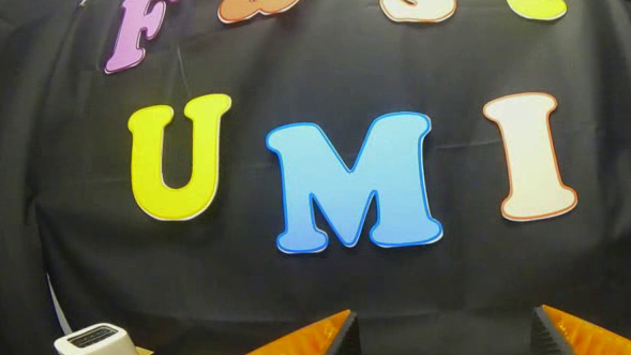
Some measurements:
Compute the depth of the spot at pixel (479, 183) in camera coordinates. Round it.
The depth is 62 cm.
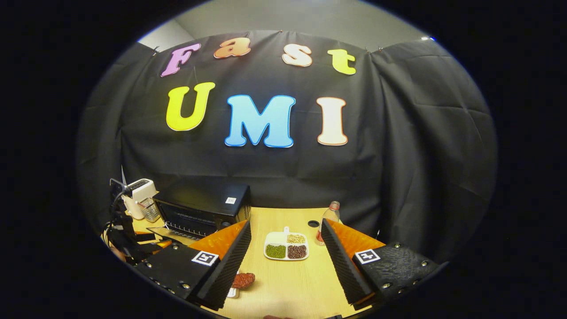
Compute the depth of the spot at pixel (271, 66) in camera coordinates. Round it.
The depth is 59 cm.
